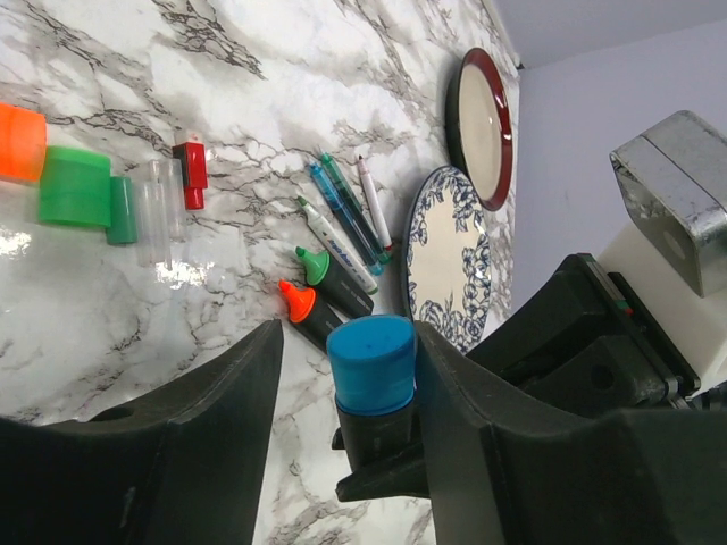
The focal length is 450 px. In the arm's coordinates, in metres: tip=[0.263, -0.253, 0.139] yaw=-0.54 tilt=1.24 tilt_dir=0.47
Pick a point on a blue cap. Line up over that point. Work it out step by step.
Blue cap: at (372, 349)
Going straight down, the gripper lands at: (347, 334)
Error right in the image ≈ -0.010 m (as if seen from straight overhead; perspective puts the point's pixel right of the landing spot)
Error up in the image ≈ -0.004 m
Image right, in the arm's axes = (cos(yaw), sin(yaw)) = (cos(-0.54), sin(-0.54)) = (0.858, -0.514)
Image up, in the arm's axes = (-sin(yaw), cos(yaw)) = (0.514, 0.858)
Move = error right · image right + error up · image up = -0.010 · (0.858, -0.514) + (-0.004) · (0.514, 0.858) = (-0.011, 0.002) m
New position = tip + move = (0.263, -0.253) + (-0.011, 0.002) = (0.252, -0.251) m
Length of the move = √((-0.011)² + 0.002²) = 0.011 m
Lined up to begin with (within 0.02 m)? 0.011 < 0.02, so yes
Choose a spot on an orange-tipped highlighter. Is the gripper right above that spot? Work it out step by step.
Orange-tipped highlighter: at (311, 317)
Going straight down, the gripper lands at: (347, 334)
Error right in the image ≈ 0.106 m (as if seen from straight overhead; perspective puts the point's pixel left of the landing spot)
Error up in the image ≈ 0.000 m
Image right, in the arm's axes = (cos(yaw), sin(yaw)) = (cos(-0.54), sin(-0.54)) = (0.858, -0.514)
Image up, in the arm's axes = (-sin(yaw), cos(yaw)) = (0.514, 0.858)
Move = error right · image right + error up · image up = 0.106 · (0.858, -0.514) + 0.000 · (0.514, 0.858) = (0.091, -0.054) m
New position = tip + move = (0.263, -0.253) + (0.091, -0.054) = (0.354, -0.307) m
Length of the move = √(0.091² + (-0.054)²) = 0.106 m
Lined up (within 0.02 m)? 0.106 ≥ 0.02, so no
